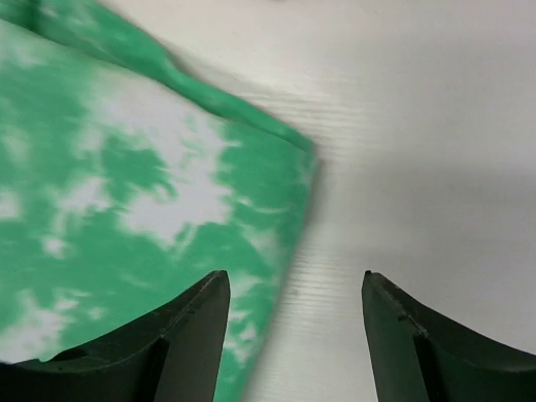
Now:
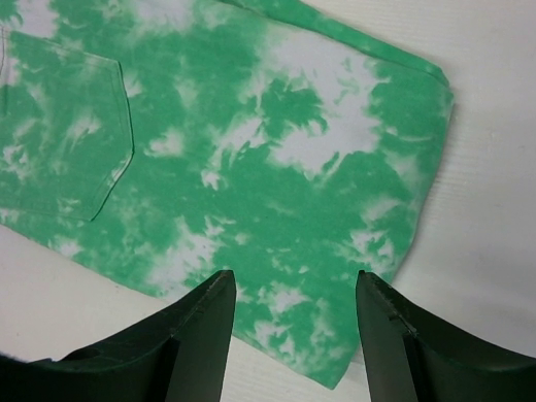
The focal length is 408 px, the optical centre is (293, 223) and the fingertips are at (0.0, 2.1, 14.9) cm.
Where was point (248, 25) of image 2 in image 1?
[72, 68]
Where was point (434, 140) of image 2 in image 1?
[293, 211]
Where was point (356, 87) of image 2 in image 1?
[202, 149]
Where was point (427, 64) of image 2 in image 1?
[280, 126]
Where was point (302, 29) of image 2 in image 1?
[139, 76]
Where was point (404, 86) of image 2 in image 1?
[256, 150]
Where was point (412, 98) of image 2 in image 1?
[266, 164]
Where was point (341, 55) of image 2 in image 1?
[182, 111]
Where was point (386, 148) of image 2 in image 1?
[240, 221]
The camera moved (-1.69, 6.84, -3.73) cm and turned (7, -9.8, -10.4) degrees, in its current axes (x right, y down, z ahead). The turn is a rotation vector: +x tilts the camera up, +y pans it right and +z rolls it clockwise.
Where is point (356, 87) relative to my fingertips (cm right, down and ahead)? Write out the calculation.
In image 1: (202, 149)
Lens distortion: small
With the camera's turn undone = (202, 149) rotated by (-7, 9.8, 10.4) degrees = (284, 192)
Disparity in y = 192 − 87 = 105 px
Pixels from centre = 192 − 223 = -31 px
Depth = (focal length × move down − pixels from centre × move ahead) ÷ disparity = (408 × 6.84 − (-31) × (-3.73)) ÷ 105 = (2790.72 − 115.63) ÷ 105 = 2675.09 ÷ 105 = 25.5 cm
Right of the camera = (x − centre x) × depth ÷ focal length = (356 − 293) × 25.5 ÷ 408 = 3.9 cm
Down from the camera = (y − centre y) × depth ÷ focal length = (87 − 223) × 25.5 ÷ 408 = -8.5 cm
Offset = (right, down, depth) − fingertips = (3.9, -8.5, 25.5) − (0.0, 2.1, 14.9) = (3.9, -10.6, 10.6) cm
Between the fingers? no
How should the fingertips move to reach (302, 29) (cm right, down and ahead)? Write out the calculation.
In image 1: (139, 76)
Lens distortion: small
With the camera's turn undone = (139, 76) rotated by (-7, 9.8, 10.4) degrees = (240, 118)
Disparity in y = 118 − 29 = 89 px
Pixels from centre = 118 − 223 = -105 px
Depth = (focal length × move down − pixels from centre × move ahead) ÷ disparity = (408 × 6.84 − (-105) × (-3.73)) ÷ 89 = (2790.72 − 391.65) ÷ 89 = 2399.07 ÷ 89 = 27.0 cm
Right of the camera = (x − centre x) × depth ÷ focal length = (302 − 293) × 27.0 ÷ 408 = 0.6 cm
Down from the camera = (y − centre y) × depth ÷ focal length = (29 − 223) × 27.0 ÷ 408 = -12.8 cm
Offset = (right, down, depth) − fingertips = (0.6, -12.8, 27.0) − (0.0, 2.1, 14.9) = (0.6, -14.9, 12.1) cm
Between the fingers? no
